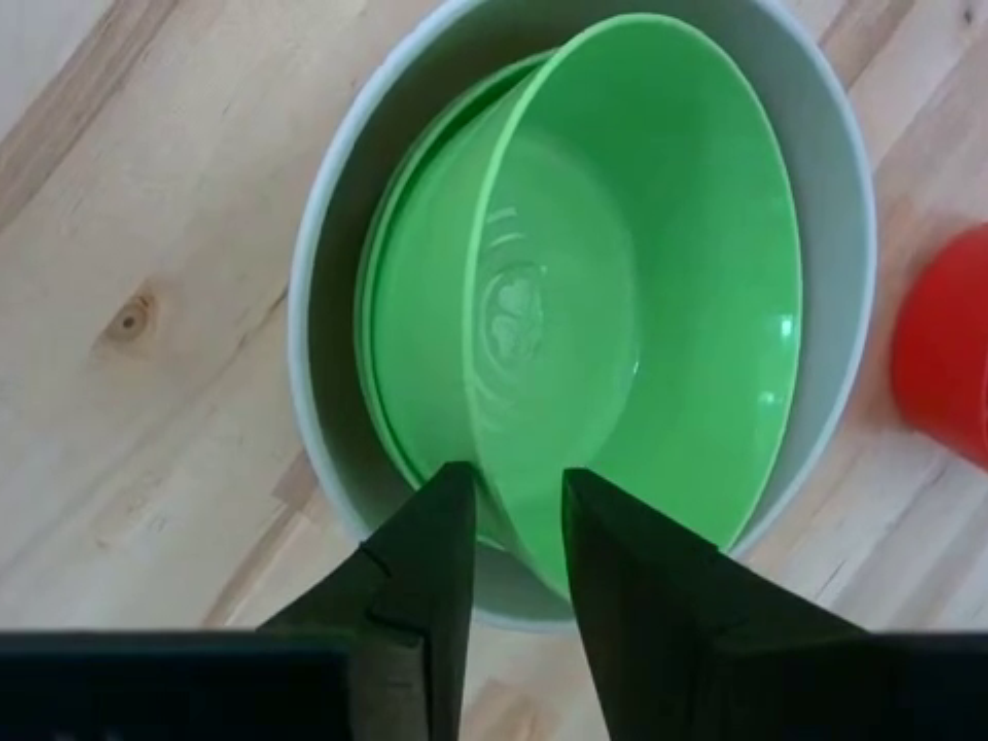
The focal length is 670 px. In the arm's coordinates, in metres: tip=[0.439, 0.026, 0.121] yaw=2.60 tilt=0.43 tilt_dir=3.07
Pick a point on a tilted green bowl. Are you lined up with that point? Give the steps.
Tilted green bowl: at (618, 350)
Where the gripper would land: (365, 390)
Offset right in the picture: about 0.055 m
Offset up in the picture: about 0.015 m
Picture right, in the arm's axes = (cos(yaw), sin(yaw)) = (cos(2.60), sin(2.60)) = (-0.857, 0.516)
Picture up, in the arm's axes = (-sin(yaw), cos(yaw)) = (-0.516, -0.857)
Move = offset right * picture right + offset up * picture up = 0.055 * (-0.857, 0.516) + 0.015 * (-0.516, -0.857) = (-0.055, 0.016) m
Target = tip + move = (0.439, 0.026) + (-0.055, 0.016) = (0.384, 0.042) m
Distance to move = sqrt((-0.055)^2 + 0.016^2) = 0.057 m
Lined up (within 0.02 m)? 0.057 >= 0.02, so no
